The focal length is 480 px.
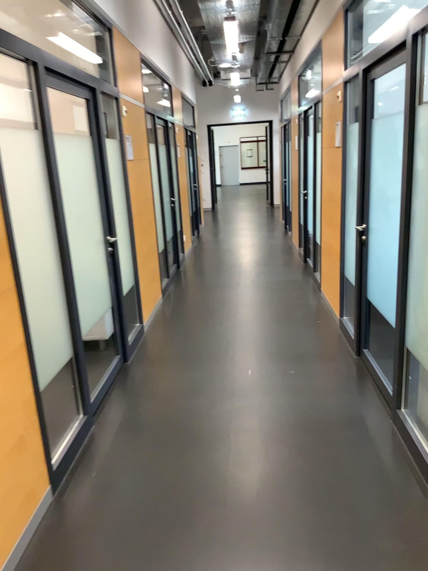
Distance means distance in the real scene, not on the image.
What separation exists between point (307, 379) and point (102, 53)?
9.70ft

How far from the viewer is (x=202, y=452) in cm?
259

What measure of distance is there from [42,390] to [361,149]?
2.52 meters

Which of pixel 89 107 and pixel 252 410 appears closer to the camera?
pixel 252 410

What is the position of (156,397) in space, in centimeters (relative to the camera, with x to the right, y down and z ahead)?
(-39, 80, 322)

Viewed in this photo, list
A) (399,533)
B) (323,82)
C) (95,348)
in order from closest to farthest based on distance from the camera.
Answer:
(399,533), (95,348), (323,82)

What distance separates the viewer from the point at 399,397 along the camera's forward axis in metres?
2.56

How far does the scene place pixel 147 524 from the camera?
2.12 metres

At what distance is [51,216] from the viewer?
248 cm

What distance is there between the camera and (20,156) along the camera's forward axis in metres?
2.08

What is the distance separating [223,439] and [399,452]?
37.0 inches

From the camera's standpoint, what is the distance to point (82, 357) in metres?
2.89

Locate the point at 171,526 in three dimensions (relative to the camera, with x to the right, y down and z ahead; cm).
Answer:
(-18, 109, 209)

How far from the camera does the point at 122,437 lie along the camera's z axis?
2.77m

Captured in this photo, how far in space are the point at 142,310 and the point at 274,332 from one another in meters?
1.27

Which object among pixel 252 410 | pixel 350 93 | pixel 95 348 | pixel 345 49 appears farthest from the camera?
pixel 345 49

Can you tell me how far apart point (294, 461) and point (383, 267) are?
4.17ft

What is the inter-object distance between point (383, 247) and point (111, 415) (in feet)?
6.59

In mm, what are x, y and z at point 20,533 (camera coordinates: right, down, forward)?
(-817, 1074, 2014)

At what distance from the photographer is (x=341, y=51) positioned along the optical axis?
3.97 meters

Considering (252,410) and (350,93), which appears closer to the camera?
(252,410)

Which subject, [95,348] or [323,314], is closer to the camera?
[95,348]

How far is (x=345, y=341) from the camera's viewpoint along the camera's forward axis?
3.84m
